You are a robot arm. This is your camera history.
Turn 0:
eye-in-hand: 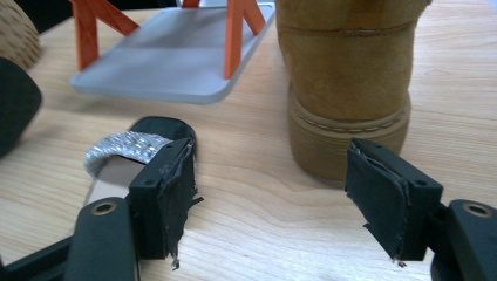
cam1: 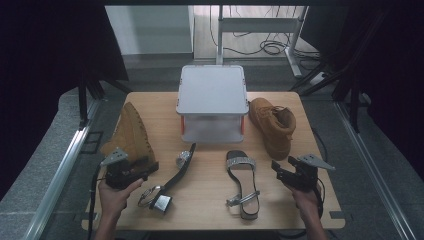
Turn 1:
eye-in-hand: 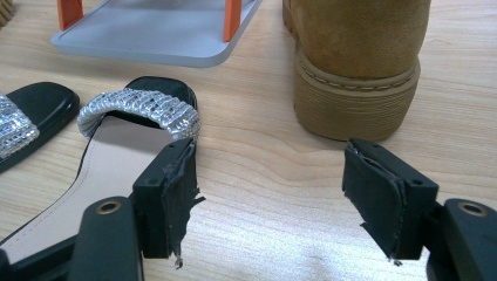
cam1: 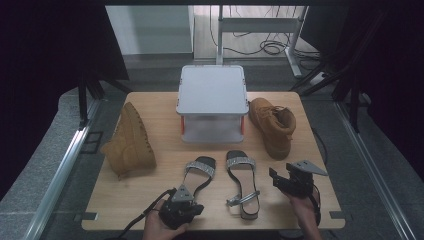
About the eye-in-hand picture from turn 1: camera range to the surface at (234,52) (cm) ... 28
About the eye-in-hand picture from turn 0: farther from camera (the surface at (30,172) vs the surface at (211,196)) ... surface at (30,172)
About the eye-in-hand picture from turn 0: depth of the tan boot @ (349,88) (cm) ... 15
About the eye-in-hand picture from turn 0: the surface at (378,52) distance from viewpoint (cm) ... 14
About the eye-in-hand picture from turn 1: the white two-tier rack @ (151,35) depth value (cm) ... 31
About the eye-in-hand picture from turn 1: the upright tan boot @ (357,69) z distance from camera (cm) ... 15
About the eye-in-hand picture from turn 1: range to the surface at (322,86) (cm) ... 17
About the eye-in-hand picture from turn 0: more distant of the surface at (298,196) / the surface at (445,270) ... surface at (298,196)
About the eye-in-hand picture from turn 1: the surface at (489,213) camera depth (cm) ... 6
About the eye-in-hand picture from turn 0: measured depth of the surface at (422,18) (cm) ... 33
